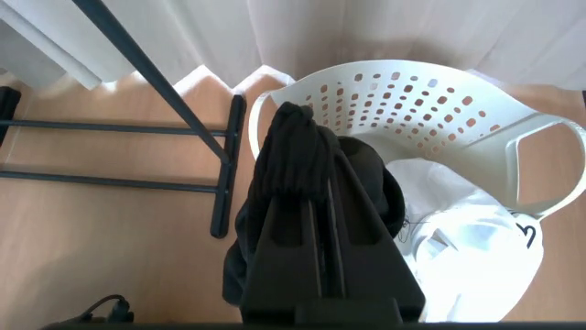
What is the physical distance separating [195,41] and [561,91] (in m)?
1.015

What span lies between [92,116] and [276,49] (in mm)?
619

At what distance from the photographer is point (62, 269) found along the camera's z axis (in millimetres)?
778

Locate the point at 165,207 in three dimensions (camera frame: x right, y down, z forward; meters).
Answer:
(-0.350, 0.118, 0.814)

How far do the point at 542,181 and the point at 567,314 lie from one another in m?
0.313

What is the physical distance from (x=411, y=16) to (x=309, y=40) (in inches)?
9.09

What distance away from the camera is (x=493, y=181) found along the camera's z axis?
20.10 inches

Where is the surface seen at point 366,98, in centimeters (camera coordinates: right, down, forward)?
(15.7, -14.0, 63.6)

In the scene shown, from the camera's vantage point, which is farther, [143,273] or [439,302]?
[143,273]

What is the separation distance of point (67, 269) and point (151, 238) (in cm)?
23.4

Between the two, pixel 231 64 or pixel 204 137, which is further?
pixel 231 64

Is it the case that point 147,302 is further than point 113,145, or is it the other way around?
point 113,145

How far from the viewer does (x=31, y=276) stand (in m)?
0.779

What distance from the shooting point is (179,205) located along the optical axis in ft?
2.667

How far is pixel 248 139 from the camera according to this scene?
85.4 cm

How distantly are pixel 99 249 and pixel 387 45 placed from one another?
907mm

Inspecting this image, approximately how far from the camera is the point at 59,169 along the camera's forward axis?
0.874m

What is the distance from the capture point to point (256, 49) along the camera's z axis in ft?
2.708

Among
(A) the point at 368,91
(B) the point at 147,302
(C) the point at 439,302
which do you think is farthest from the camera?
(B) the point at 147,302

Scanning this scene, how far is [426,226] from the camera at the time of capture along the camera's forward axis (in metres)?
0.408

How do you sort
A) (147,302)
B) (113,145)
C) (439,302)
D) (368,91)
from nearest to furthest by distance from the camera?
(439,302), (368,91), (147,302), (113,145)

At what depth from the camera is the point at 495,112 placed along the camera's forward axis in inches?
20.15

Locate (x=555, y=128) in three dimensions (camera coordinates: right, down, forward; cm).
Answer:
(71.4, -9.7, 80.8)
